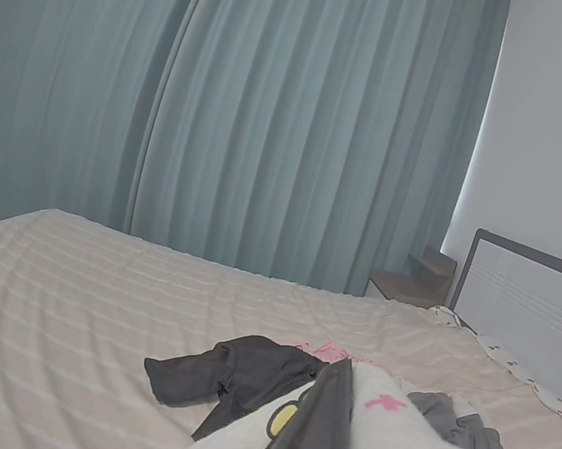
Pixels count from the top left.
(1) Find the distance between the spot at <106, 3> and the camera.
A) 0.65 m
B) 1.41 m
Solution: B) 1.41 m
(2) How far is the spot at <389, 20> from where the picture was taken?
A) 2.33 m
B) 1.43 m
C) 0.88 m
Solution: B) 1.43 m
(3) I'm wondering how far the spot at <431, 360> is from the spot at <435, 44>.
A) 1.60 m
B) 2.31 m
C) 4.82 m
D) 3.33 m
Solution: A) 1.60 m
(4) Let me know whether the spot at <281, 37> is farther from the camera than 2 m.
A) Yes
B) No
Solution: B) No
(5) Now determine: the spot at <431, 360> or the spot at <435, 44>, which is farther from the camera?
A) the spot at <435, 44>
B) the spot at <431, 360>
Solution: A) the spot at <435, 44>
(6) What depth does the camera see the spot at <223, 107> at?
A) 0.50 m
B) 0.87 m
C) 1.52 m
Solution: C) 1.52 m
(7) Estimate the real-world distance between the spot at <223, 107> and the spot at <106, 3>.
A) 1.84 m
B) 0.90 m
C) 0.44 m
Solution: B) 0.90 m
